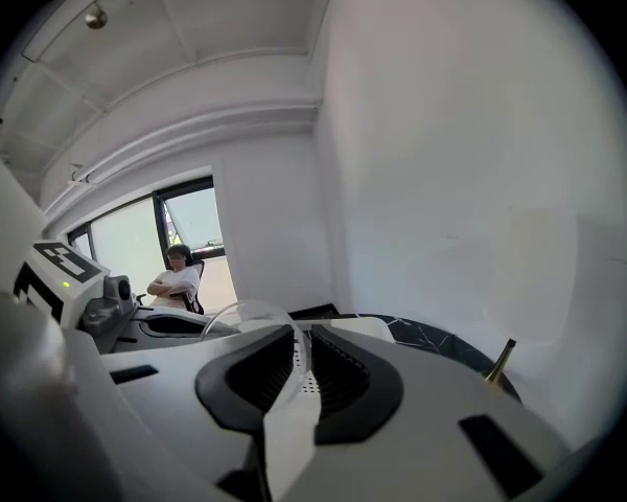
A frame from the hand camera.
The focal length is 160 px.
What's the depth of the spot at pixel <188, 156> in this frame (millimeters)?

Approx. 1160mm

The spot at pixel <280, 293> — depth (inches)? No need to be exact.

Approx. 65in

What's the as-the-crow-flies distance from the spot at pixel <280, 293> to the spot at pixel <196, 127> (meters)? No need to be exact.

Approx. 1.75m

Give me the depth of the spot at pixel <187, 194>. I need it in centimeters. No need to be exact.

Approx. 150cm

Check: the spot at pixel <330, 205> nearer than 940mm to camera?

No

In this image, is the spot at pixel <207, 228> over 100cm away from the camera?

Yes

